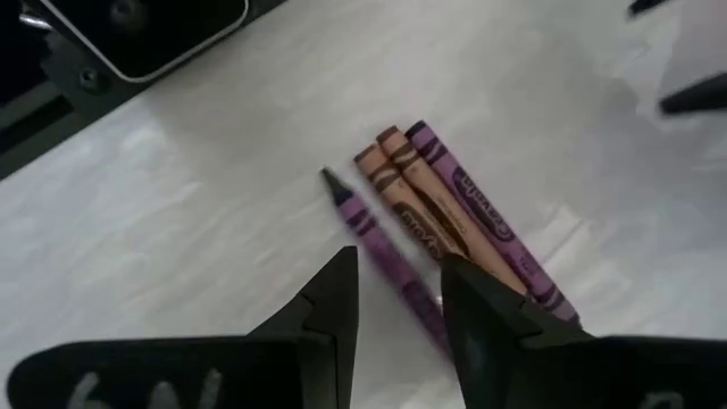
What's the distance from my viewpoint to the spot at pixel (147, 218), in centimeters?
11.1
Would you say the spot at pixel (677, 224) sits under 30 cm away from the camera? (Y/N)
Y.
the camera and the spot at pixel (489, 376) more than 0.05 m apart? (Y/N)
Y.
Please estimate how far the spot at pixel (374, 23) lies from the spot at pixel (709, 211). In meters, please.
0.149
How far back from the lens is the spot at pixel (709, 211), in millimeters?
143
